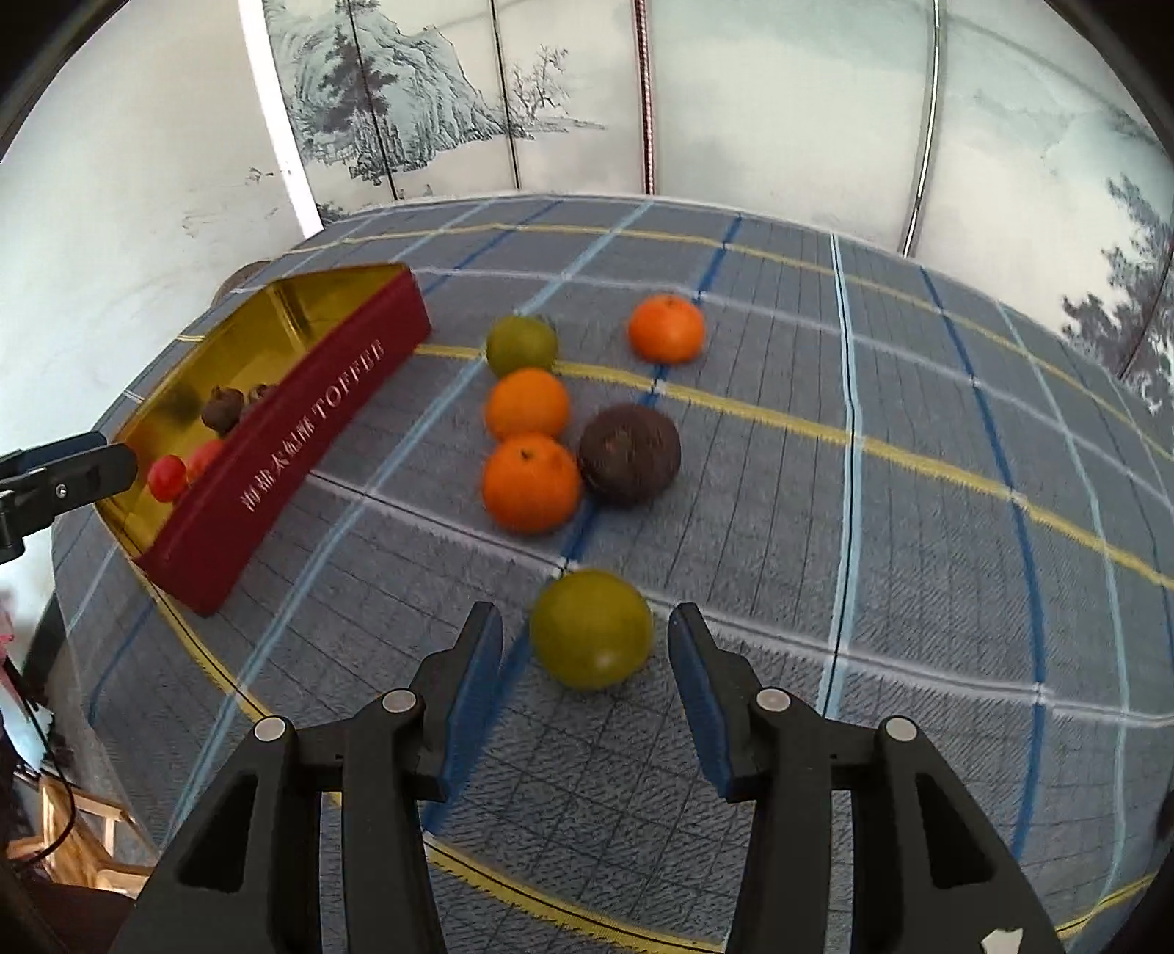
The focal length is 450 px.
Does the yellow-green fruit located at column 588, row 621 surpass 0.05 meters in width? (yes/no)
no
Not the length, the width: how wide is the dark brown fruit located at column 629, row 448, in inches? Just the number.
1.5
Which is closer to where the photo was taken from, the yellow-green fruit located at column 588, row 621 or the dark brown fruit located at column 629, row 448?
yellow-green fruit
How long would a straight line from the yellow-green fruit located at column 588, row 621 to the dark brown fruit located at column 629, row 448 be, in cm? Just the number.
6.7
